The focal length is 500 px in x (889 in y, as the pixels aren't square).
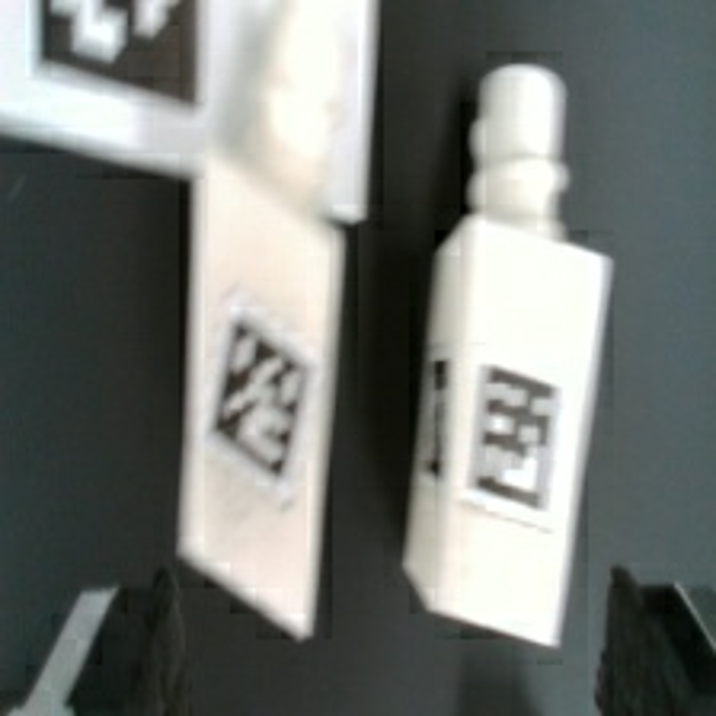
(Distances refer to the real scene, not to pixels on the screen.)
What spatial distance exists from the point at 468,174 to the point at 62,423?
13.7cm

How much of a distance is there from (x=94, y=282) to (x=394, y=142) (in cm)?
9.7

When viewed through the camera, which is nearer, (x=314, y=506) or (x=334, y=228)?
(x=314, y=506)

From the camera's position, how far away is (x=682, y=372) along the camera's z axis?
6.81 inches

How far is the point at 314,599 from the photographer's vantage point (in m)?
0.175

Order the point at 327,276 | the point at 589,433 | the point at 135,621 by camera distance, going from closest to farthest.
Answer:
1. the point at 135,621
2. the point at 327,276
3. the point at 589,433

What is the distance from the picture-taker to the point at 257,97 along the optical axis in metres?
0.133

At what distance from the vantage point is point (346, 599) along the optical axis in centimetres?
17.5

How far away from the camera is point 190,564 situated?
17.0cm

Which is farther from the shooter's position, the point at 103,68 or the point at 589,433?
the point at 589,433

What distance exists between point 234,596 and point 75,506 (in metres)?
0.054

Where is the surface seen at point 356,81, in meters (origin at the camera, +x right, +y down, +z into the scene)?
(-0.002, -0.047, 0.156)

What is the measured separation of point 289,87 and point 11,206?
0.093 m

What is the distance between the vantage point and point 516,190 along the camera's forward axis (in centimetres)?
14.0

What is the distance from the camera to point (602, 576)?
180mm

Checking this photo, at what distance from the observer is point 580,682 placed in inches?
7.25

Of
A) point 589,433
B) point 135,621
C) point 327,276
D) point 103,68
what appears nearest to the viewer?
point 135,621

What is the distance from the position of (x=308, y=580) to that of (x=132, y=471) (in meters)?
0.068

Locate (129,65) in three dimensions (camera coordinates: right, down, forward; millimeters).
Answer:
(-70, -48, 152)

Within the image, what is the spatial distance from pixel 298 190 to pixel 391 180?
0.129ft

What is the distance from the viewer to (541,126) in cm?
14.1

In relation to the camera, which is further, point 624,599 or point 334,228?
point 334,228

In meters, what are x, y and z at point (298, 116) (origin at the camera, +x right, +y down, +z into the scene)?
(-0.016, -0.034, 0.129)
